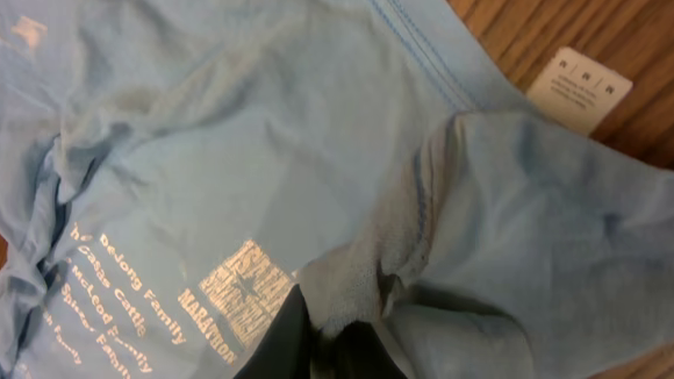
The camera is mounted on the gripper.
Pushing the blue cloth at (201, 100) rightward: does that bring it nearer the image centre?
Yes.
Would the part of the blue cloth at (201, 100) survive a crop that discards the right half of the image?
Yes.
